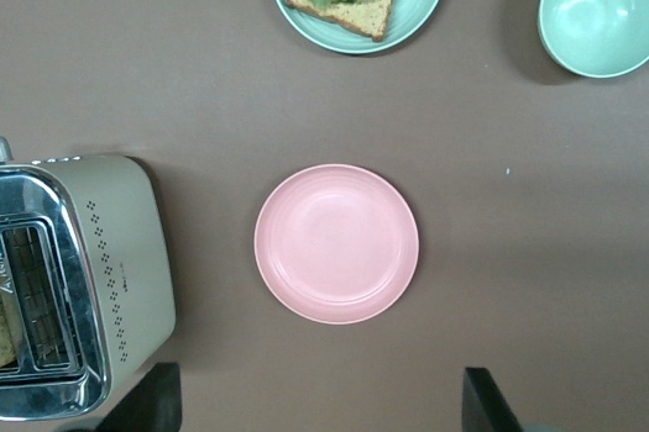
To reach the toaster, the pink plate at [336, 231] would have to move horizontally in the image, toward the left.
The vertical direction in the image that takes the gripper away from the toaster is down.
